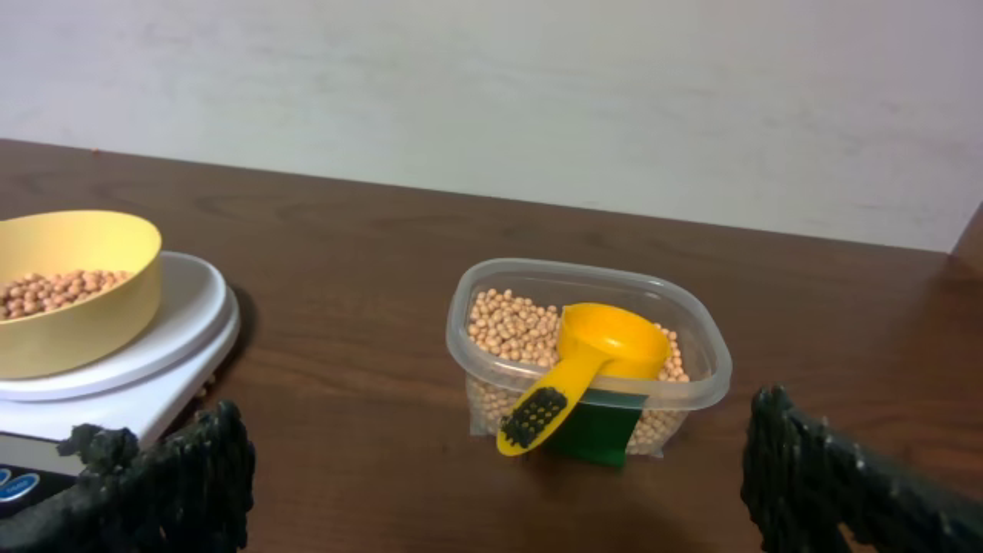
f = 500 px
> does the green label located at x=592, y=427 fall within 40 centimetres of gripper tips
yep
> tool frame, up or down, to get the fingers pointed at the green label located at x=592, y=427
down
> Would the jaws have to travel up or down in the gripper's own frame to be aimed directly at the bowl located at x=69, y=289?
down
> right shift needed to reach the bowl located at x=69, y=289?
nope
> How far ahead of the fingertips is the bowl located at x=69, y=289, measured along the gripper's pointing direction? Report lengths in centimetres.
about 20.3 centimetres
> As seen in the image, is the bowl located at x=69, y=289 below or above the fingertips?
above
